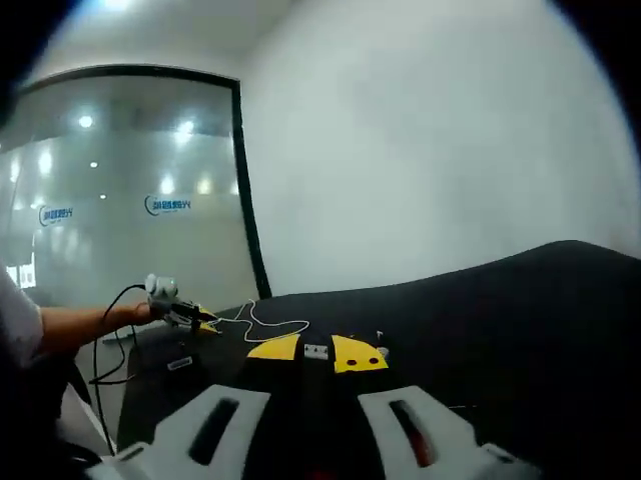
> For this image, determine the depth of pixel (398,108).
536 mm from the camera.
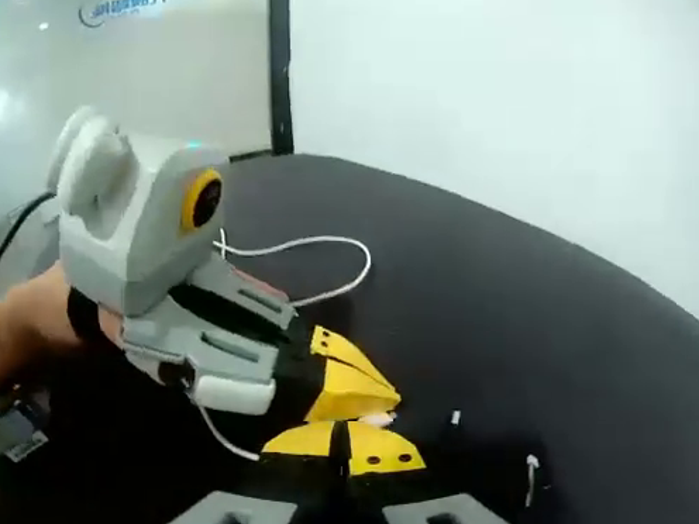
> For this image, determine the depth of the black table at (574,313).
208 mm from the camera.
